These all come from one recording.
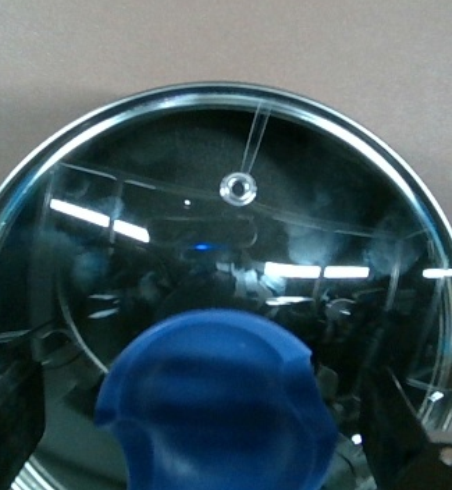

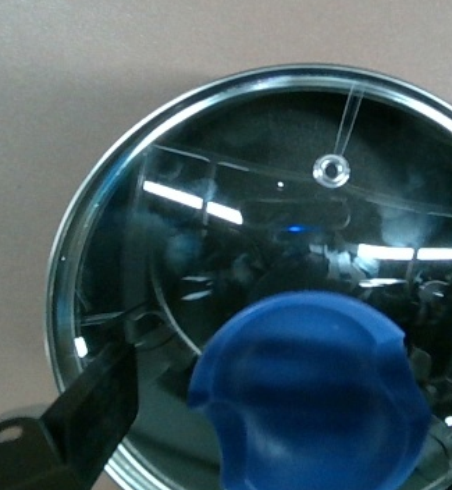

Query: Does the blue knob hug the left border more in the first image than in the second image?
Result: yes
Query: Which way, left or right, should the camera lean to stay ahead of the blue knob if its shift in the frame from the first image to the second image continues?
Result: right
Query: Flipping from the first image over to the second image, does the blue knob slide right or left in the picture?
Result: right
